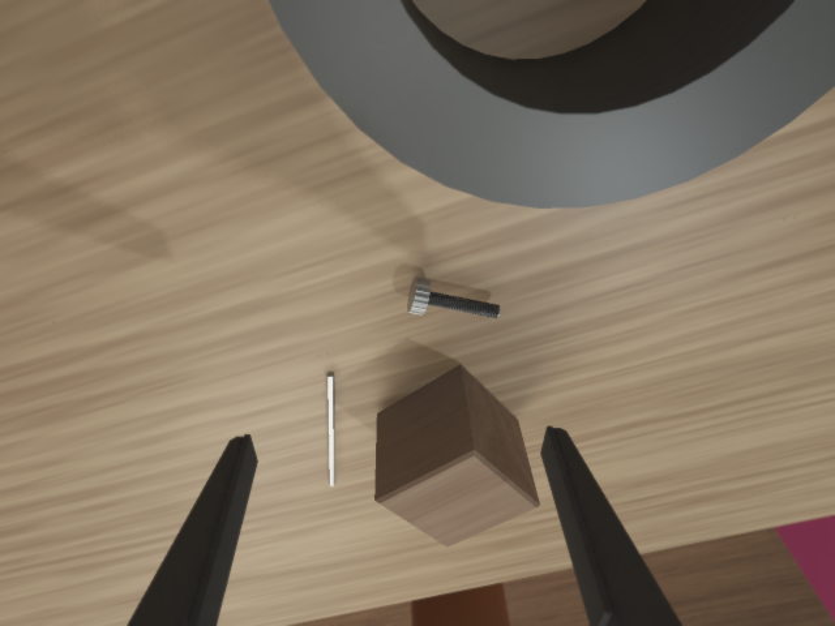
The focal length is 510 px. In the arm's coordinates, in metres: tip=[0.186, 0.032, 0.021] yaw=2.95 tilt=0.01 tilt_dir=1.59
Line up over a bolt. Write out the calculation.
Bolt: pixel (425, 298)
Spot straight below the gripper: (397, 297)
Gap right in the image ≈ 0.009 m
Gap up in the image ≈ 0.007 m
Image right, in the arm's axes = (cos(yaw), sin(yaw)) = (cos(2.95), sin(2.95)) = (-0.982, 0.190)
Image up, in the arm's axes = (-sin(yaw), cos(yaw)) = (-0.190, -0.982)
Move = gap right × image right + gap up × image up = 0.009 × (-0.982, 0.190) + 0.007 × (-0.190, -0.982) = (-0.010, -0.005) m
Target = tip + move = (0.186, 0.032) + (-0.010, -0.005) = (0.176, 0.027) m
Length of the move = √((-0.010)² + (-0.005)²) = 0.011 m
Lined up before moving (within 0.02 m)? 0.011 < 0.02, so yes
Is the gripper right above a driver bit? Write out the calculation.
Driver bit: pixel (330, 425)
Spot straight below the gripper: (397, 297)
Gap right in the image ≈ -0.028 m
Gap up in the image ≈ -0.061 m
Image right, in the arm's axes = (cos(yaw), sin(yaw)) = (cos(2.95), sin(2.95)) = (-0.982, 0.190)
Image up, in the arm's axes = (-sin(yaw), cos(yaw)) = (-0.190, -0.982)
Move = gap right × image right + gap up × image up = -0.028 × (-0.982, 0.190) + (-0.061) × (-0.190, -0.982) = (0.039, 0.055) m
Target = tip + move = (0.186, 0.032) + (0.039, 0.055) = (0.225, 0.087) m
Length of the move = √(0.039² + 0.055²) = 0.067 m
Lined up (within 0.02 m)? 0.067 ≥ 0.02, so no
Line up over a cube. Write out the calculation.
Cube: pixel (452, 459)
Spot straight below the gripper: (397, 297)
Gap right in the image ≈ 0.016 m
Gap up in the image ≈ -0.037 m
Image right, in the arm's axes = (cos(yaw), sin(yaw)) = (cos(2.95), sin(2.95)) = (-0.982, 0.190)
Image up, in the arm's axes = (-sin(yaw), cos(yaw)) = (-0.190, -0.982)
Move = gap right × image right + gap up × image up = 0.016 × (-0.982, 0.190) + (-0.037) × (-0.190, -0.982) = (-0.009, 0.039) m
Target = tip + move = (0.186, 0.032) + (-0.009, 0.039) = (0.177, 0.071) m
Length of the move = √((-0.009)² + 0.039²) = 0.040 m
Lined up before moving (within 0.02 m)? 0.040 ≥ 0.02, so no
